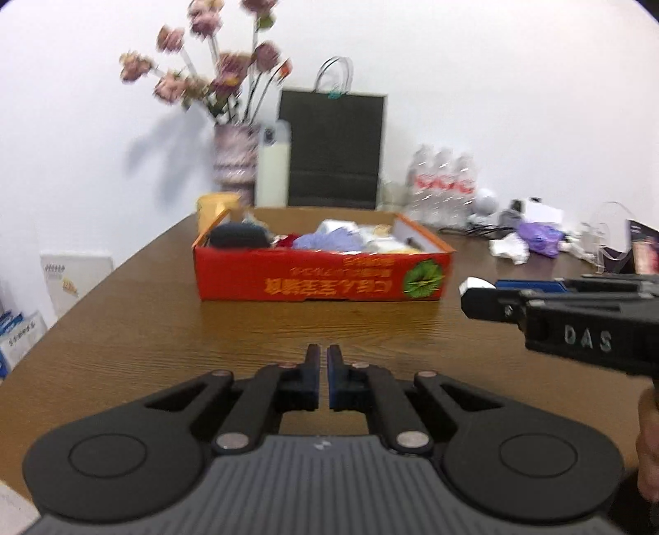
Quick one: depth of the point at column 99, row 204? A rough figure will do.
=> 79cm
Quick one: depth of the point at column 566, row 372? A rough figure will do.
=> 27cm
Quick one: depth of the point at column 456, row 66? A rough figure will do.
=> 65cm
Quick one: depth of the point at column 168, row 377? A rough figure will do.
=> 25cm
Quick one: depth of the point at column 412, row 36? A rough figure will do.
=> 62cm
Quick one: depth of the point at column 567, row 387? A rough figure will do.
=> 25cm
